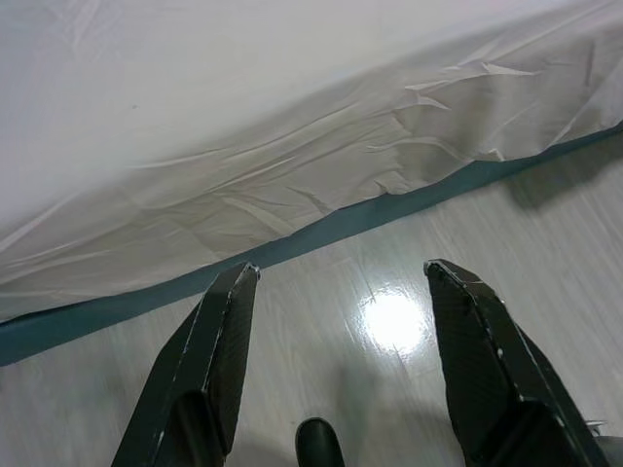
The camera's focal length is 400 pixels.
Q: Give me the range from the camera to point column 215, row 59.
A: Maybe 0.355 metres.
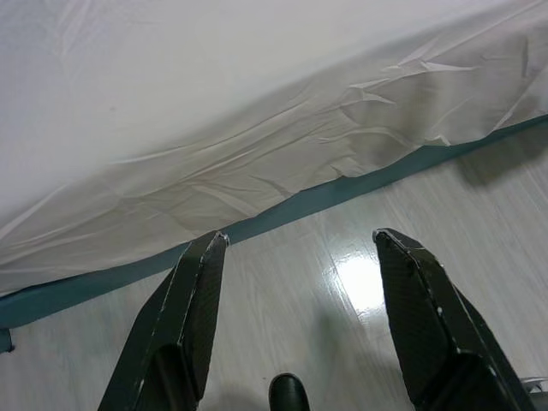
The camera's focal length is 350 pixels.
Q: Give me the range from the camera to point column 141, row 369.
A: Maybe 0.062 metres.
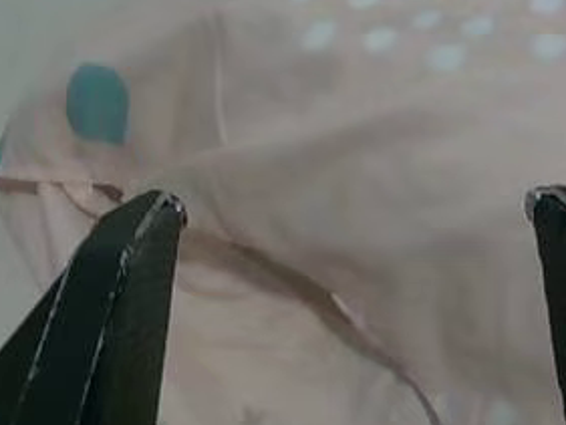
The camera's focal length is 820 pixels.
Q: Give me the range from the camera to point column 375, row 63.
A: Maybe 0.318 metres.
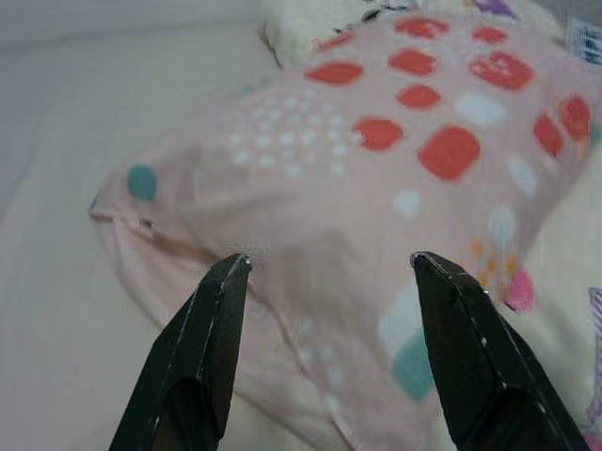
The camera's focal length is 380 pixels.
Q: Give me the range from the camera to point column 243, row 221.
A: Maybe 0.346 metres.
